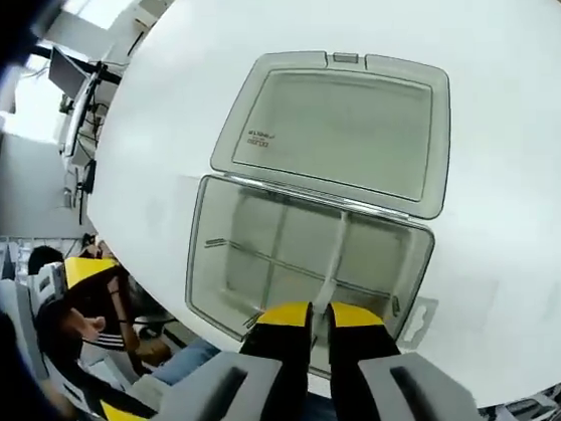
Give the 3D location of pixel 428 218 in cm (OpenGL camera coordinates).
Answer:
(8.1, -0.5, -9.6)

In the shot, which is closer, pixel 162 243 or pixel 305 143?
pixel 305 143

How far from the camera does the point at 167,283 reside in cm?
24.5

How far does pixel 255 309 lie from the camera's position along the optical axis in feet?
0.607

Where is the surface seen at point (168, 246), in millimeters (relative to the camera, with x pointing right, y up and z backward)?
(-145, -45, -242)

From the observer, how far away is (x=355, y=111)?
140 mm

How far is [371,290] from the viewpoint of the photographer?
0.472 feet

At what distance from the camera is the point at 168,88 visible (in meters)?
0.273

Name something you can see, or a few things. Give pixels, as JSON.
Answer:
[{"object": "round white table", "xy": [536, 165]}, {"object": "clear plastic box", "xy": [215, 255]}, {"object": "thin clear divider", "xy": [333, 255]}]

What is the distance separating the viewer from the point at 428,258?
0.297 ft

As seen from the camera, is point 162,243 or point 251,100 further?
point 162,243

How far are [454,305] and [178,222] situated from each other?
29.1 centimetres

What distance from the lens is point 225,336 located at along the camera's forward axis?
20.3 centimetres

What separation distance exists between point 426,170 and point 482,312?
5.35 inches

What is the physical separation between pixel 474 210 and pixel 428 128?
0.074 meters

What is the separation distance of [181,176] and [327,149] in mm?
177

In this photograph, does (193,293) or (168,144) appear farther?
(168,144)

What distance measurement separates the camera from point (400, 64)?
0.368 ft
